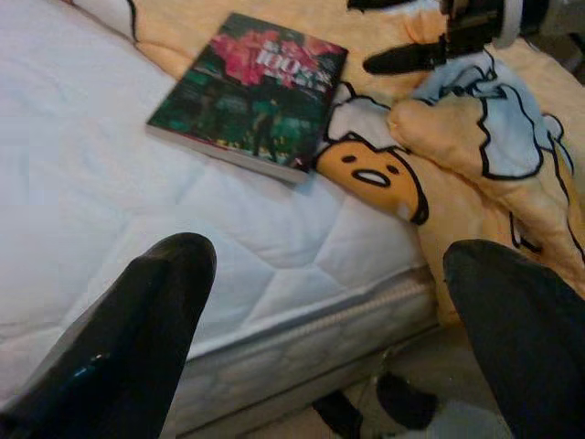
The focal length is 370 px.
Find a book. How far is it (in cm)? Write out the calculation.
Pixel: (250, 102)
Edges: (187, 71), (325, 117)
Size in the image = √((325 - 187)² + (117 - 71)²) = 145 px
Physical size ≈ 13.1 cm
Distance from the camera = focal length · physical size / size in the image = 370 · 13.1 / 145 = 33.4 cm
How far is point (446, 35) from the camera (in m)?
0.282
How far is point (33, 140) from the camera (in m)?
0.273
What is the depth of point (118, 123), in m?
0.297
